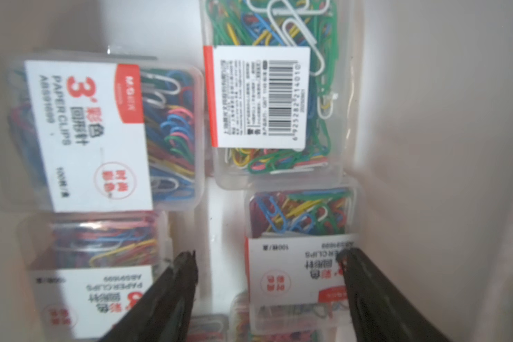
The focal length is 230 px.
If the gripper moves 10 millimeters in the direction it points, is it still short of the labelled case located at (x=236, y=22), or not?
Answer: yes
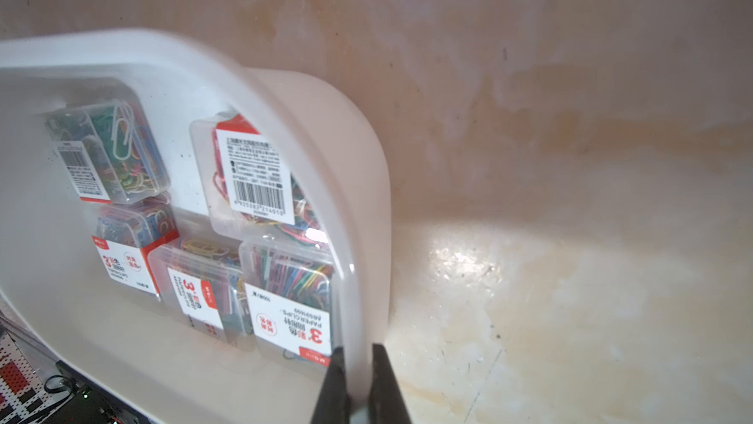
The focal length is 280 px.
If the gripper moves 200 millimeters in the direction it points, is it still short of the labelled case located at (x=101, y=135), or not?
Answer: no
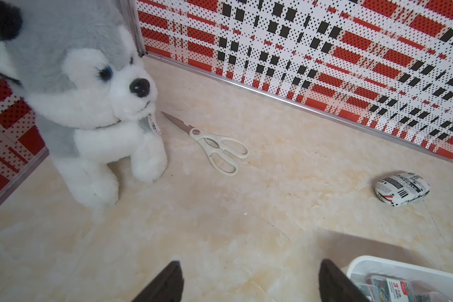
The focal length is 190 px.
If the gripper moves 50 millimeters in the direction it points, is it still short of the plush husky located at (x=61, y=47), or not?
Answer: yes
